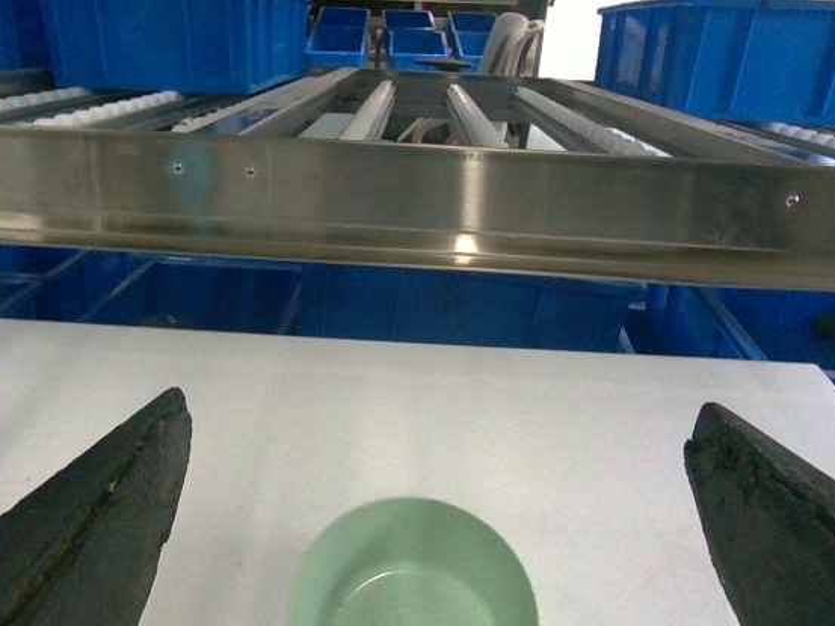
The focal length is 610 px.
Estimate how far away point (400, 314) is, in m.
0.89
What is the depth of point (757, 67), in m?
0.87
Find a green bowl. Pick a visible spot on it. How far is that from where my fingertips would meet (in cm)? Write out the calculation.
Where the fingertips would meet: pixel (439, 414), depth ≈ 10.1 cm
Green bowl: pixel (414, 572), depth ≈ 35.8 cm
Forward = object depth − fingertip depth = 35.8 − 10.1 = 25.7 cm
Right of the fingertips ≈ 0.8 cm
Down from the fingertips ≈ 15.2 cm
Straight-line distance = √(forward² + right² + down²) = √(25.7² + 0.8² + 15.2²) = 29.9 cm
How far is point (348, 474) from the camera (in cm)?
41.5
